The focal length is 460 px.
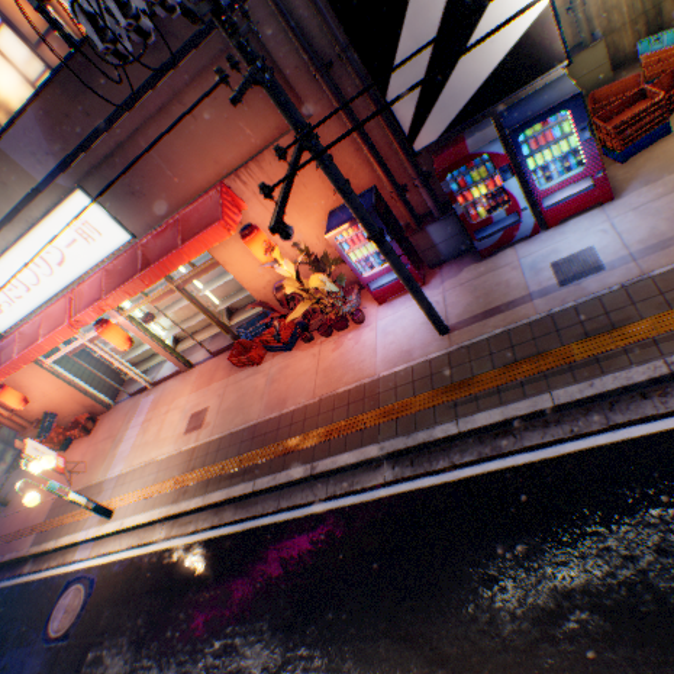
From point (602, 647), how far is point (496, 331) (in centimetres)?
448

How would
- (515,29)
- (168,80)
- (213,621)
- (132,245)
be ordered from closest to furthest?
1. (515,29)
2. (213,621)
3. (168,80)
4. (132,245)

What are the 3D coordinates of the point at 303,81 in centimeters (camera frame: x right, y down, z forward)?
(-56, -431, 792)

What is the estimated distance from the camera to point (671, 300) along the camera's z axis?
6238mm

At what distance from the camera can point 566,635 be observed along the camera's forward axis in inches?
188

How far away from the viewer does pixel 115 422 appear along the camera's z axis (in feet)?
47.7

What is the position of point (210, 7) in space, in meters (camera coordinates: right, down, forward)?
(-1.35, -3.52, 5.03)

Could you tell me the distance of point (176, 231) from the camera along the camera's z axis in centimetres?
971

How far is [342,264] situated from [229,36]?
560 cm

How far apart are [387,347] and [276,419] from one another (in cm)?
281

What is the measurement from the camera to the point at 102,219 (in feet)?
34.2

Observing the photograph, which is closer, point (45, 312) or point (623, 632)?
point (623, 632)

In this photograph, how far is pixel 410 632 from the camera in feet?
18.6

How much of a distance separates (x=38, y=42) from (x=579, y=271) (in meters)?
10.5

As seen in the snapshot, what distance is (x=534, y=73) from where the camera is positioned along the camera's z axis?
24.3 feet

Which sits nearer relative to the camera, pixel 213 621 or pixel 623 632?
pixel 623 632

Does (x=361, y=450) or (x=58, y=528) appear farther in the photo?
(x=58, y=528)

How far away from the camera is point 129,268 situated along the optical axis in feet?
34.2

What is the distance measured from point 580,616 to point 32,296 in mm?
13549

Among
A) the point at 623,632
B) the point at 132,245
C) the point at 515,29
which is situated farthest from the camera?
the point at 132,245

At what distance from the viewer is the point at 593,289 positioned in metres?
7.11

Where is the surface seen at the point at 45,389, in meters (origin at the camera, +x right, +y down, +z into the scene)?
(-9.30, 1.67, 14.77)

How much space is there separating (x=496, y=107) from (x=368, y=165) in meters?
2.38
